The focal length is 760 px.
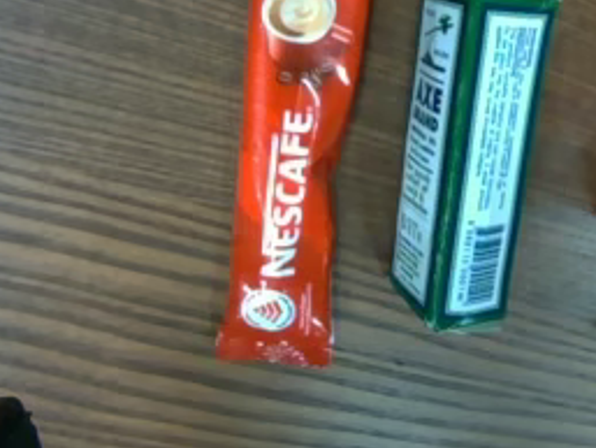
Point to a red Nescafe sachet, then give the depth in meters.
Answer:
(304, 100), 0.195 meters

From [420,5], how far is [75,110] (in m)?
0.095

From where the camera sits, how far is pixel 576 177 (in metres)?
0.239

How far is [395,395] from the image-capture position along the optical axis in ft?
0.841

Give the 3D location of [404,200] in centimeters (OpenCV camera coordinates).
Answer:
(3.1, -0.7, 21.5)

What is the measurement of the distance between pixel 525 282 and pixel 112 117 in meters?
0.142

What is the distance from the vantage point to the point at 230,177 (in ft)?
0.697

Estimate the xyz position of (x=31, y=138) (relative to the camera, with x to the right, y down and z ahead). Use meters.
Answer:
(-0.065, -0.022, 0.197)

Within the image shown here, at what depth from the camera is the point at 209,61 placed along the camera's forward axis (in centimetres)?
19.8

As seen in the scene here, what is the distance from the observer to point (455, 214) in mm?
194

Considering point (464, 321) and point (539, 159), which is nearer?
point (464, 321)

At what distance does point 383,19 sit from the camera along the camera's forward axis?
20.3cm

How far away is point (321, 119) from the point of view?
19.7 centimetres

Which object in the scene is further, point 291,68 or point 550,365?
point 550,365

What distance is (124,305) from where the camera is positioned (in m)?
0.221

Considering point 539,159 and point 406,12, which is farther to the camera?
point 539,159

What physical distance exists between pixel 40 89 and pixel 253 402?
0.372 ft
